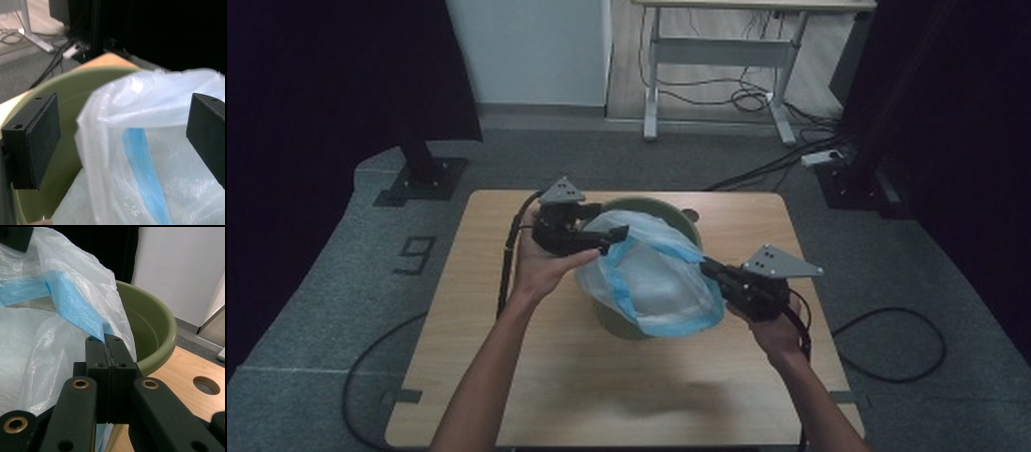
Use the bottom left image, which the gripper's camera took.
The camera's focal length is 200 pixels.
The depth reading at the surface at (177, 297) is 182 centimeters.
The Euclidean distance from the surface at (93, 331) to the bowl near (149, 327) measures 14 centimeters.
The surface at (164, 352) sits 17 centimeters from the camera.
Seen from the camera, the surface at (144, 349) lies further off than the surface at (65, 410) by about 20 centimeters.
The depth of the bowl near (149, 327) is 26 centimeters.
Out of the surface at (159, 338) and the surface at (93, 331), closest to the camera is the surface at (93, 331).
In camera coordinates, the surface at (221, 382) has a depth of 45 centimeters.
